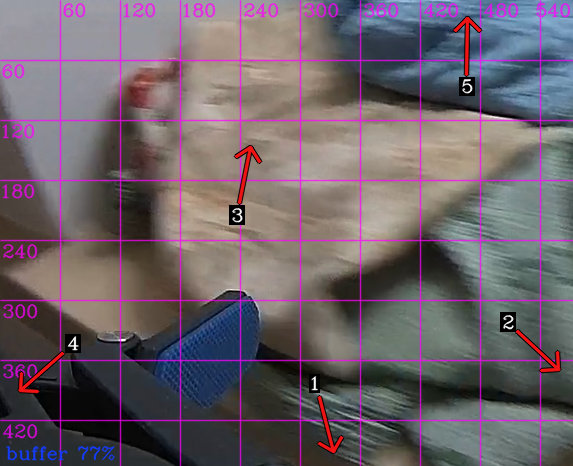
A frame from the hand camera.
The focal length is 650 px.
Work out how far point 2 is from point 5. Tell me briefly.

About 205mm apart.

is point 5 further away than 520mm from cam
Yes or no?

No.

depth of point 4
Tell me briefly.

Around 86mm.

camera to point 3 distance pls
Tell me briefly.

About 303mm from the camera.

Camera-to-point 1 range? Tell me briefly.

About 204mm from the camera.

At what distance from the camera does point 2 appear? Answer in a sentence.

Point 2 sits about 190mm away.

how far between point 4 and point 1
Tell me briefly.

Straight line: 137mm.

